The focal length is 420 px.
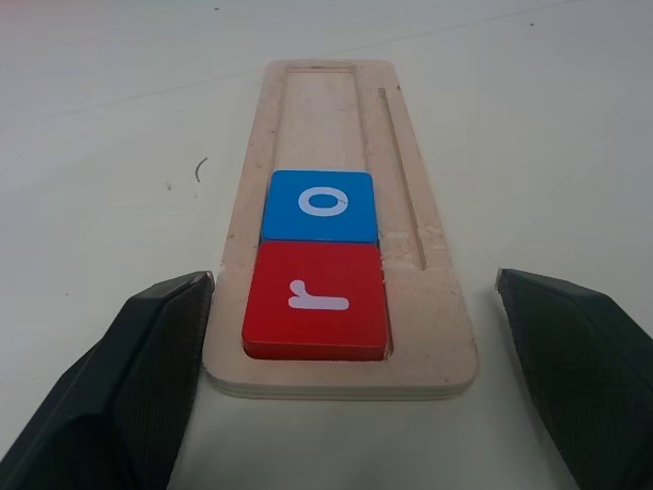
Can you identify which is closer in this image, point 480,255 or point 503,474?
point 503,474

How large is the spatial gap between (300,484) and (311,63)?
0.185 m

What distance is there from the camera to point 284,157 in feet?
0.494

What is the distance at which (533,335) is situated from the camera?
0.087m

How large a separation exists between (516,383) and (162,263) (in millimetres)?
94

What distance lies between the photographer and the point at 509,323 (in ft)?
0.337

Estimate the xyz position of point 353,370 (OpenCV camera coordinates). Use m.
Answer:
(0.006, 0.027, 0.091)

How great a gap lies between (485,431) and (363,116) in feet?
0.413

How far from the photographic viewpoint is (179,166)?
0.491ft

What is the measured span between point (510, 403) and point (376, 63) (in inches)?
6.68

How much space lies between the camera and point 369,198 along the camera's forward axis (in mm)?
126

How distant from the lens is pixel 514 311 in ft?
0.312

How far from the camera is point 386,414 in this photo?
0.288ft

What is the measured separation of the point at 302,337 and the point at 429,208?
0.202 ft

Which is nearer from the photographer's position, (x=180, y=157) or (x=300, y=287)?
(x=300, y=287)

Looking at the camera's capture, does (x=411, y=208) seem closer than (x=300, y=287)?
No

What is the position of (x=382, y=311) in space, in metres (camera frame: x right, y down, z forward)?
(0.013, 0.016, 0.098)

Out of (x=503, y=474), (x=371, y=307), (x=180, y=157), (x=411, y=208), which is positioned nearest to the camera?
(x=503, y=474)

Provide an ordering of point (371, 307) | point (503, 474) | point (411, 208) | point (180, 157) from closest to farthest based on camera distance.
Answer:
point (503, 474) → point (371, 307) → point (411, 208) → point (180, 157)

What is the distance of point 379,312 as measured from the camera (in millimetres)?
97

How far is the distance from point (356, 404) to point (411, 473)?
0.017 metres

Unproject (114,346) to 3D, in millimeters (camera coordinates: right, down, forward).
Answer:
(-33, 16, 65)

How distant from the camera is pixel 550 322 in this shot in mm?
82
